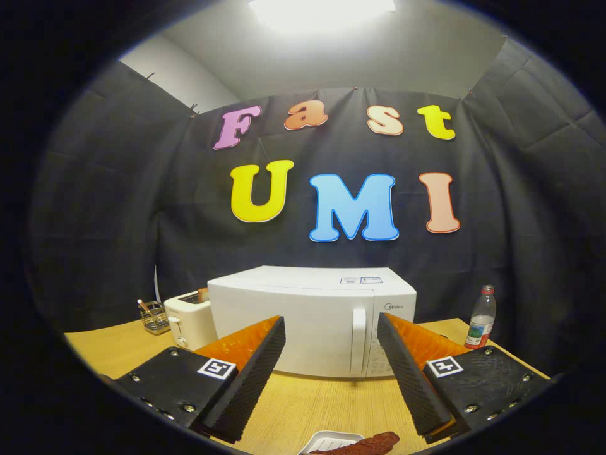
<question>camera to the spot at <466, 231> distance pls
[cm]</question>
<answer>63.8 cm.</answer>
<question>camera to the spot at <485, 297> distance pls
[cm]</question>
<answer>27.5 cm.</answer>
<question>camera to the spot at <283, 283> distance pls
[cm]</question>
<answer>38.7 cm.</answer>
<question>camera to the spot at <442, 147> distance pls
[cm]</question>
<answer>73.3 cm.</answer>
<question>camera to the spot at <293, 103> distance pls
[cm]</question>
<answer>97.6 cm.</answer>
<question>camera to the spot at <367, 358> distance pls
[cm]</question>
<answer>28.2 cm.</answer>
